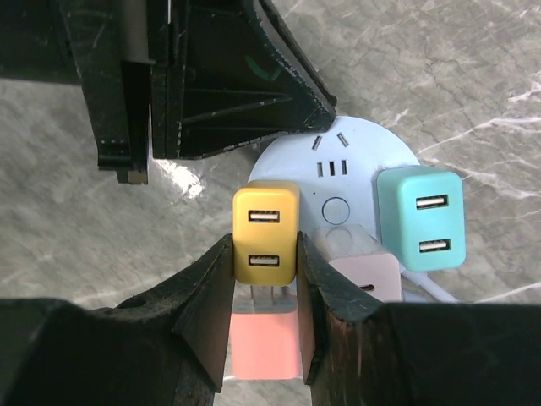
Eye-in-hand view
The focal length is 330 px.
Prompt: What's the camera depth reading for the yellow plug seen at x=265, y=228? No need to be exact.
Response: Around 0.13m.

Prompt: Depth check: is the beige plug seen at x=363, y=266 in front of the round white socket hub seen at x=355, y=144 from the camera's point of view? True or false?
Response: true

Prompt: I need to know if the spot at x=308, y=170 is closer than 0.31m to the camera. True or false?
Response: true

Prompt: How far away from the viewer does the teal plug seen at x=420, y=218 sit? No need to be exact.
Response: The teal plug seen at x=420, y=218 sits about 0.13m away.

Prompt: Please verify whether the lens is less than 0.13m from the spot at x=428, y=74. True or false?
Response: false

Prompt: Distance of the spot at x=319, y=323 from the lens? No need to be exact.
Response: I'd estimate 0.03m.

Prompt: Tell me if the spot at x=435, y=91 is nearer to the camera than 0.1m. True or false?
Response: false

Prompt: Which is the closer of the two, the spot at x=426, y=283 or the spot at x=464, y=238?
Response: The spot at x=464, y=238 is closest.

